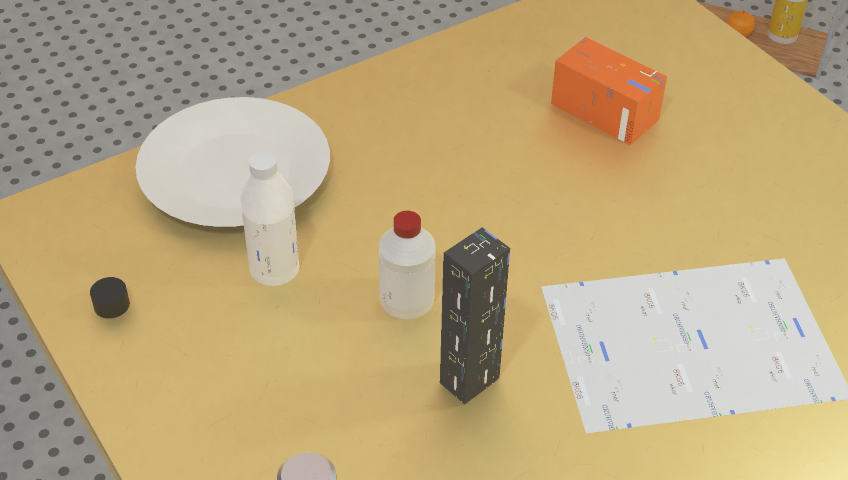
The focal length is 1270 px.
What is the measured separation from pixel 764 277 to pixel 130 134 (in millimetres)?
1565

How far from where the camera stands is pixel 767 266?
1.496 meters

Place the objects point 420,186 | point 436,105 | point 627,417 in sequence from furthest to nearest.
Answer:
1. point 436,105
2. point 420,186
3. point 627,417

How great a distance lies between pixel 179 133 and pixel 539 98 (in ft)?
1.579

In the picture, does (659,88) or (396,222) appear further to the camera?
(659,88)

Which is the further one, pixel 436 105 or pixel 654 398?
pixel 436 105

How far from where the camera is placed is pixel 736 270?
1.491 m

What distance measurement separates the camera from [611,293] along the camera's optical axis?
4.804ft

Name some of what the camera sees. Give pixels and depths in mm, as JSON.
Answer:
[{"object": "bottle", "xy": [269, 222], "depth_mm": 1394}]

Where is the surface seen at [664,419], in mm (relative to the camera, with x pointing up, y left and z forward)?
(-190, -255, 1340)

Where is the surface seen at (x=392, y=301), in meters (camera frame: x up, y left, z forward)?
(-0.069, 0.035, 1.419)

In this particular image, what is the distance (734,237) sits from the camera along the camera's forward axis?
1.530 m

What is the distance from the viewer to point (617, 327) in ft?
4.686

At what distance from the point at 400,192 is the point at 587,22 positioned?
0.448 meters

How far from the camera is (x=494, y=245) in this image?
4.036 ft

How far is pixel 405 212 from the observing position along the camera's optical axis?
137.3 centimetres

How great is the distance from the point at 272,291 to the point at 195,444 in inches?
8.76

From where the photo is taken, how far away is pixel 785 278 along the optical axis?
1.483m
